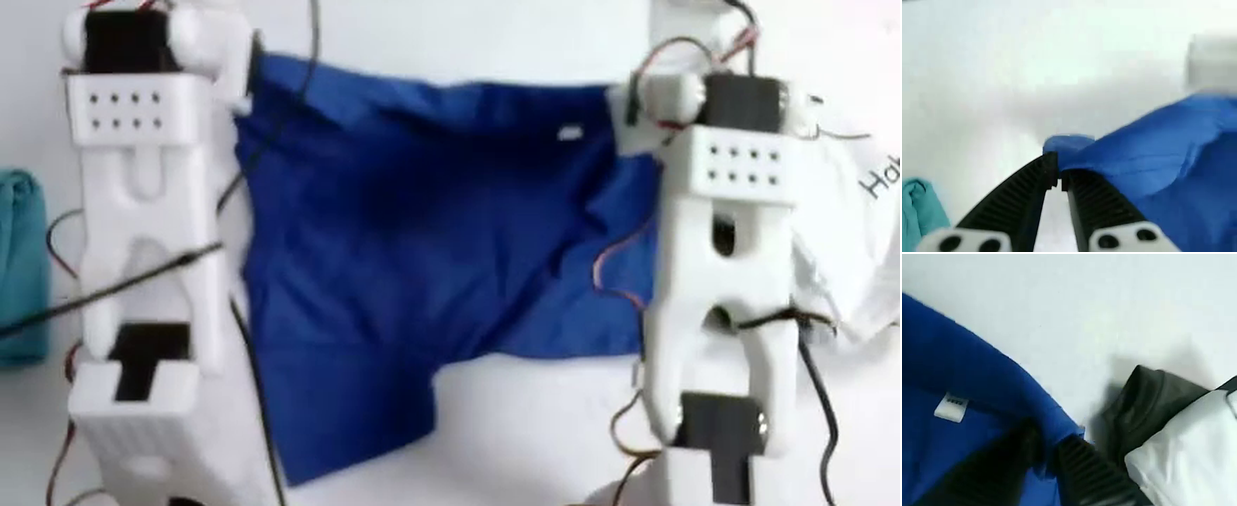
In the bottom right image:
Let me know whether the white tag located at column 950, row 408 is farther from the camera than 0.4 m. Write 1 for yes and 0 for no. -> 0
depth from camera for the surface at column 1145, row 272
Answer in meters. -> 0.301 m.
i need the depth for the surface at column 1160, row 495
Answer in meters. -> 0.200 m.
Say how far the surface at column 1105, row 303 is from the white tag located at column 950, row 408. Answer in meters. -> 0.167 m.
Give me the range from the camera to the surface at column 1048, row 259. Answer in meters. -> 0.285 m.
